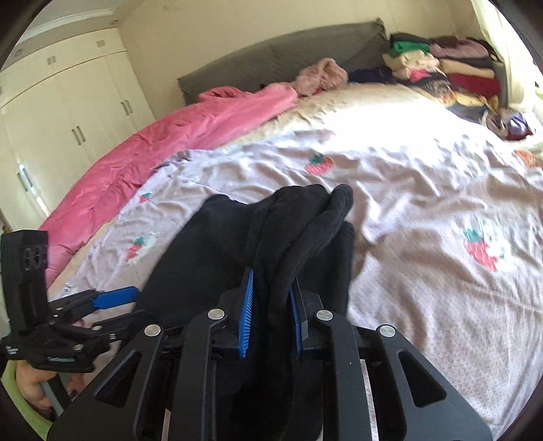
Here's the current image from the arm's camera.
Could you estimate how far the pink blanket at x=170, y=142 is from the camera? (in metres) approx. 0.77 m
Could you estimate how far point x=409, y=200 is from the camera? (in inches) approx. 9 in
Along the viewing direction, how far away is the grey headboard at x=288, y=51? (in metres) approx. 1.39 m
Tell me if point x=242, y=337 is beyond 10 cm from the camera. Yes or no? no
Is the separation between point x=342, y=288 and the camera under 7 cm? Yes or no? no
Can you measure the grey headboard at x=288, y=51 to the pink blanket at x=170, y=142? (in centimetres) approx. 147 cm
